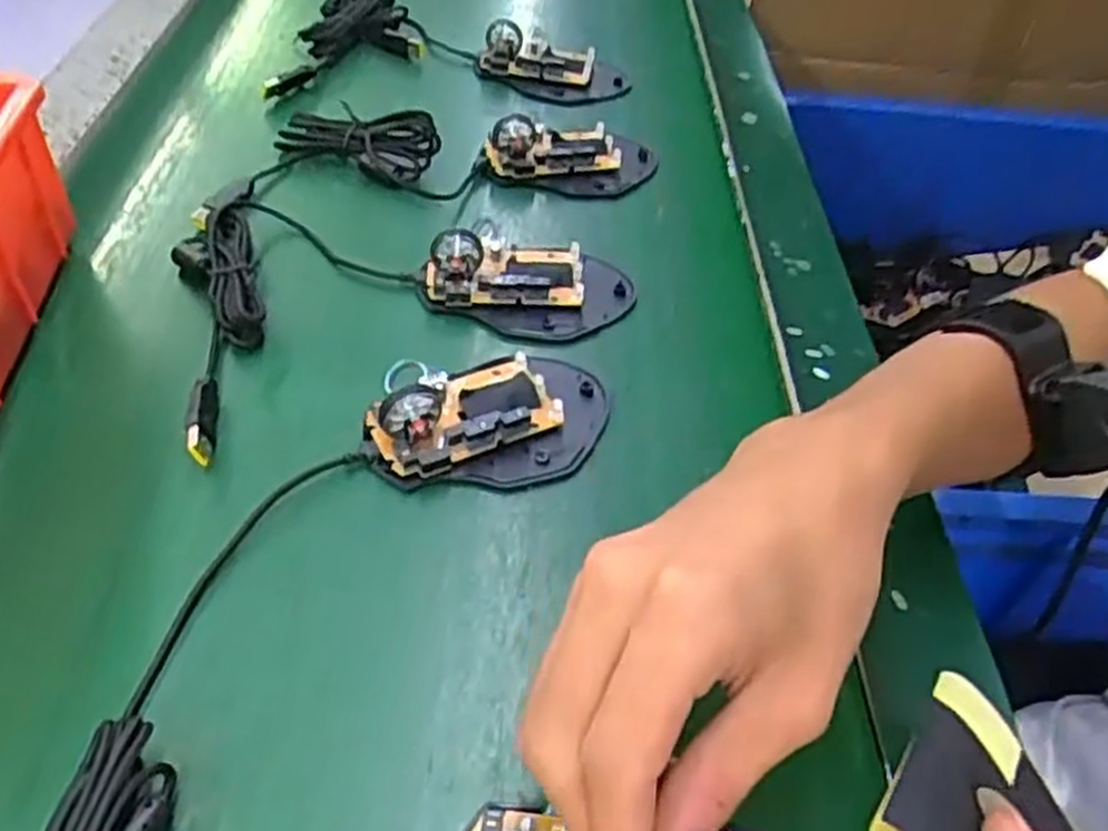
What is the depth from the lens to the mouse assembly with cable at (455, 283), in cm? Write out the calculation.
Edges: (184, 440), (635, 286)
Physical span across the line of sight ≈ 24.3 cm
Apparent span = √((635 − 184)² + (440 − 286)²) = 477 px
Focal length ≈ 890 px
Depth = focal length × physical span / apparent span = 890 × 24.3 / 477 = 45.3 cm
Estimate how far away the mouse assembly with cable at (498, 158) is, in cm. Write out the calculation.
Edges: (277, 148), (658, 166)
Physical span across the line of sight ≈ 23.2 cm
Apparent span = √((658 − 277)² + (166 − 148)²) = 381 px
Depth = focal length × physical span / apparent span = 890 × 23.2 / 381 = 54.2 cm
